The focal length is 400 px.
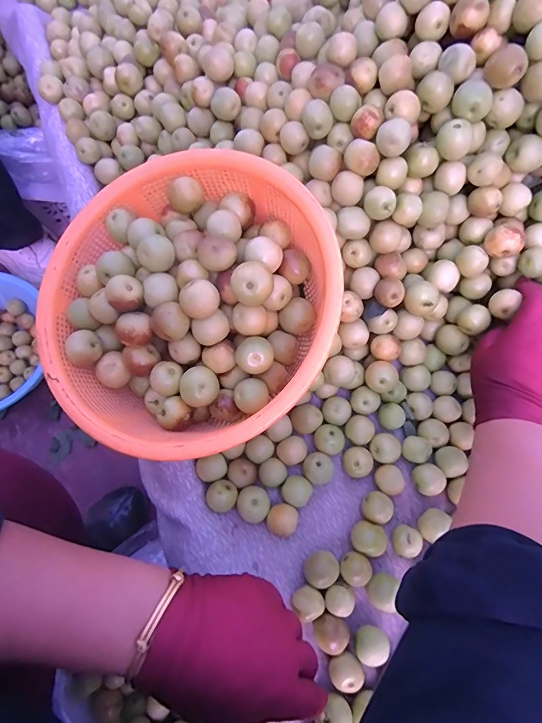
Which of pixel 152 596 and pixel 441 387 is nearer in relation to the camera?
pixel 152 596

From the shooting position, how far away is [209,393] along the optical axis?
34.3 cm

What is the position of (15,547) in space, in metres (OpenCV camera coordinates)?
(-0.156, 0.113, 0.241)

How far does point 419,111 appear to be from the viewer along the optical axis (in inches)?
14.34

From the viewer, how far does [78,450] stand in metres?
0.740

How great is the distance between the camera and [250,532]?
15.29 inches

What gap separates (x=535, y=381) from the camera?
330 mm

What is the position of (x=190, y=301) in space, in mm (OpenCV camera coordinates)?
(-64, -48, 315)

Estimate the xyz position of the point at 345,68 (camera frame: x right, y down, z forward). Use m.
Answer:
(0.074, -0.289, 0.391)

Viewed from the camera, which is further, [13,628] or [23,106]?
[23,106]

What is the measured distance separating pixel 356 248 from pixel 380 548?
0.292 m

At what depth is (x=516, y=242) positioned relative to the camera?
1.207ft

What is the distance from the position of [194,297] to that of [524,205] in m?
0.325

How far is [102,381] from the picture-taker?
366 mm

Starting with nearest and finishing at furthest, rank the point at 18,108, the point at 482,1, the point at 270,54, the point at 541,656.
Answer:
the point at 541,656, the point at 482,1, the point at 270,54, the point at 18,108

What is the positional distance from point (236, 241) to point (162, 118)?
0.775ft

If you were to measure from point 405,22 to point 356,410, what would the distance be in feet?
1.234

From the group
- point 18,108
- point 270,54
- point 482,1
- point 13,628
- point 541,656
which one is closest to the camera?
point 541,656

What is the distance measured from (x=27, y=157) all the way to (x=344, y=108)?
55.1 cm

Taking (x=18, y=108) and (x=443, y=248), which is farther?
(x=18, y=108)

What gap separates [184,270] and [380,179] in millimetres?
208

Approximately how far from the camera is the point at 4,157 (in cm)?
64.7

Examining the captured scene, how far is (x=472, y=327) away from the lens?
0.394 m
